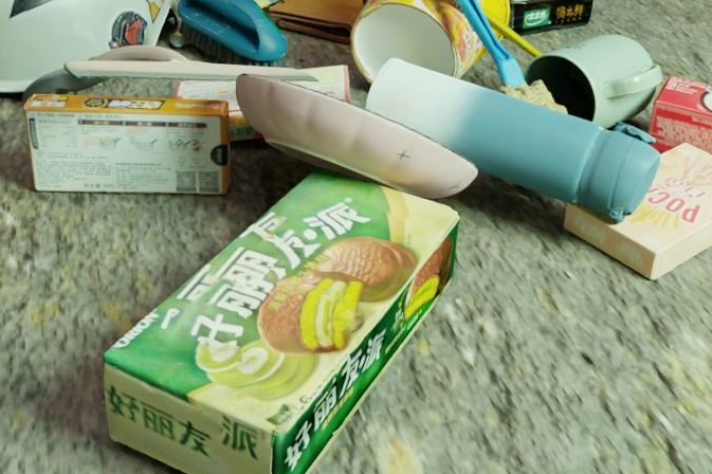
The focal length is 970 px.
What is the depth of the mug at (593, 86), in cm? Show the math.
Opposite edges: (545, 53), (632, 118)
Physical size across the line of sight ≈ 9.6 cm
Apparent size = √((632 - 545)² + (118 - 53)²) = 109 px
Distance from the camera = focal length × physical size / apparent size = 970 × 9.6 / 109 = 85.4 cm
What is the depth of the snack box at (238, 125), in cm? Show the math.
Opposite edges: (175, 96), (348, 79)
Physical size across the line of sight ≈ 15.3 cm
Apparent size = √((348 - 175)² + (96 - 79)²) = 174 px
Distance from the camera = focal length × physical size / apparent size = 970 × 15.3 / 174 = 85.3 cm
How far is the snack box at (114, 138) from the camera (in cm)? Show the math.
Opposite edges: (28, 139), (229, 143)
Physical size across the line of sight ≈ 15.6 cm
Apparent size = √((229 - 28)² + (143 - 139)²) = 201 px
Distance from the camera = focal length × physical size / apparent size = 970 × 15.6 / 201 = 75.3 cm
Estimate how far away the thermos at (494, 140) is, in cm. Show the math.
Opposite edges: (372, 83), (648, 188)
Physical size across the line of sight ≈ 22.5 cm
Apparent size = √((648 - 372)² + (188 - 83)²) = 295 px
Distance from the camera = focal length × physical size / apparent size = 970 × 22.5 / 295 = 74.0 cm
